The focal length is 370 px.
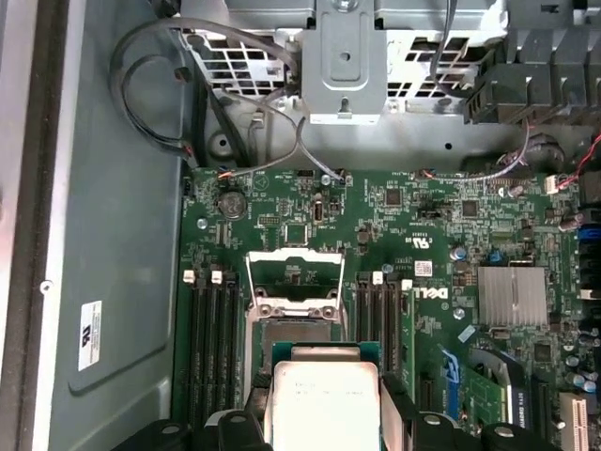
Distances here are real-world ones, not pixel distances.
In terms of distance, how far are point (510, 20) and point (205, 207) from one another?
234 millimetres

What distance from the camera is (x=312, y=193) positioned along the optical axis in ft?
0.94

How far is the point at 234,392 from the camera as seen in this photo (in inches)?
10.73

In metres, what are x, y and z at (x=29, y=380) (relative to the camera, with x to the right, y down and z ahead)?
(-0.096, 0.053, 0.130)

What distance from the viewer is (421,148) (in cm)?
30.3

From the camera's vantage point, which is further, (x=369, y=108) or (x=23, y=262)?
(x=369, y=108)

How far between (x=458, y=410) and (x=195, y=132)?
11.41 inches

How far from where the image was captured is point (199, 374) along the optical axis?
0.27m

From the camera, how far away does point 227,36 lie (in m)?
0.20

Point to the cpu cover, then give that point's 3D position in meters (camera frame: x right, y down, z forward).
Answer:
(293,303), at (-0.005, 0.053, 0.272)

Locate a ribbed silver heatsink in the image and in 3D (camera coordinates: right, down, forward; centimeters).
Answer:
(512, 296), at (15.2, 4.8, 26.5)

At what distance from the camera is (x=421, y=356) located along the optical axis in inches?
10.75

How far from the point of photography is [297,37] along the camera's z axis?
0.22 metres

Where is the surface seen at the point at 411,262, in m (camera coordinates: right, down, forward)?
(0.084, 0.025, 0.280)

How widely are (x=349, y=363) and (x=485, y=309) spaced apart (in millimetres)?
170

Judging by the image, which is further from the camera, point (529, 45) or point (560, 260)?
point (560, 260)

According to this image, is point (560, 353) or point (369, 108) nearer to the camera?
point (369, 108)

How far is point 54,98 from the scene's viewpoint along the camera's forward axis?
14.1 cm

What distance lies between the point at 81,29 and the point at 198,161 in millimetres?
151
